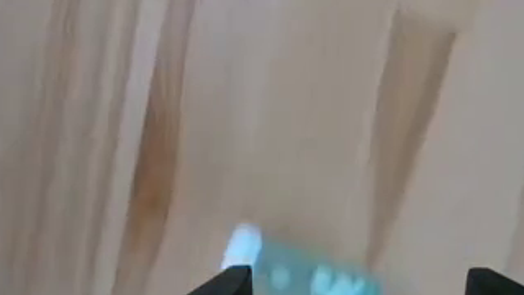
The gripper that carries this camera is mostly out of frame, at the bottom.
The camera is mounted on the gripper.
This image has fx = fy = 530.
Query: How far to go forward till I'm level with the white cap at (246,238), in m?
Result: ~0.106 meters.
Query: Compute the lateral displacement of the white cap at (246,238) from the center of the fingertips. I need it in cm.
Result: 4.2 centimeters left.
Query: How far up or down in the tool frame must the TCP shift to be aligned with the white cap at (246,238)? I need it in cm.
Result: 3.5 centimeters down.
